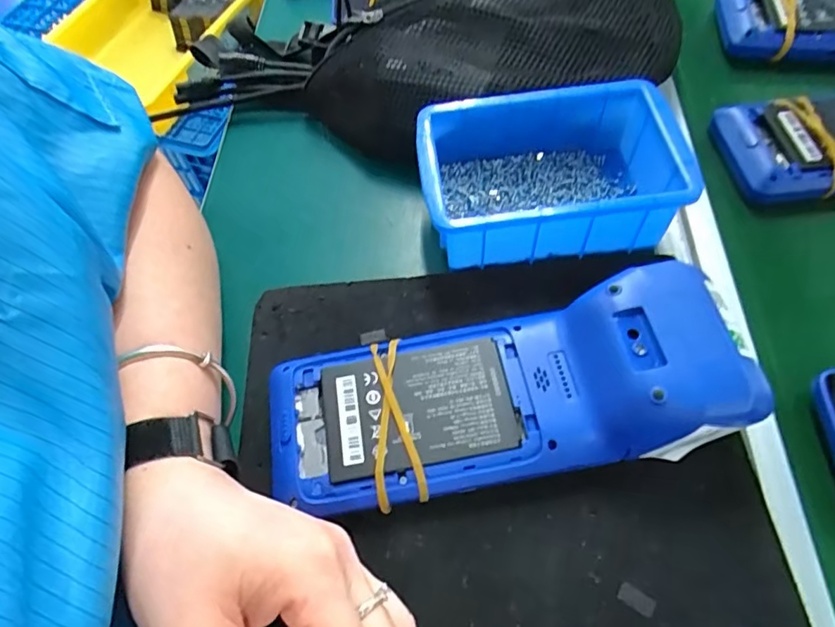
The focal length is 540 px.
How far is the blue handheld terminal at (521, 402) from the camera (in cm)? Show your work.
Edge pixels: (272, 491), (753, 360)
Actual span ≈ 23.7 cm
Span in the image = √((753 - 272)² + (491 - 360)²) = 499 px
Distance from the camera = focal length · actual span / span in the image = 540 · 23.7 / 499 = 25.6 cm
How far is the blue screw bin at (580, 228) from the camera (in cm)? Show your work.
Edge pixels: (421, 190), (695, 158)
Actual span ≈ 16.8 cm
Span in the image = √((695 - 421)² + (190 - 158)²) = 276 px
Distance from the camera = focal length · actual span / span in the image = 540 · 16.8 / 276 = 32.9 cm
